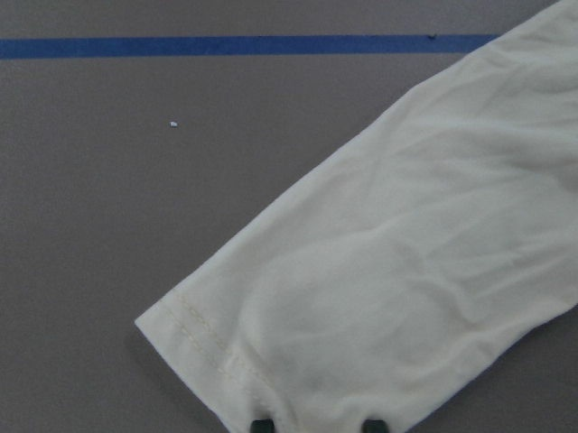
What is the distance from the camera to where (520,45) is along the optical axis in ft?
0.68

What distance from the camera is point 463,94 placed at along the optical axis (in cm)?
19.7

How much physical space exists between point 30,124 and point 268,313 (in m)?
0.13

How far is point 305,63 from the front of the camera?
196 mm

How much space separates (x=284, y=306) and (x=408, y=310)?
0.05 metres

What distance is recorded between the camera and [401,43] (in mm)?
203

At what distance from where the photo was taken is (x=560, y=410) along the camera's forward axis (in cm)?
17.2

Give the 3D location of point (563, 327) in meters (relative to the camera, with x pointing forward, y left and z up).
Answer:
(0.178, -0.116, -0.046)

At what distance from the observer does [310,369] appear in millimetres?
163

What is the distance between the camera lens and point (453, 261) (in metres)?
0.18

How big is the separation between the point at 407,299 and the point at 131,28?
0.17 meters

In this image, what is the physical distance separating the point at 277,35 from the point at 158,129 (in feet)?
0.23

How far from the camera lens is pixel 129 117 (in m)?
0.18

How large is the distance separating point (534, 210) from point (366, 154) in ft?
0.26

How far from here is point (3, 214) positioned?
0.556 feet

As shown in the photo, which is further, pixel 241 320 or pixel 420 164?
pixel 420 164

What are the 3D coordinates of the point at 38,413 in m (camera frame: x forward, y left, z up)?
(0.155, 0.093, -0.072)

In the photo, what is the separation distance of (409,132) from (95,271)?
5.77 inches

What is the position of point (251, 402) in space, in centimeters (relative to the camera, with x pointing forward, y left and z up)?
(15.9, 1.4, -7.0)
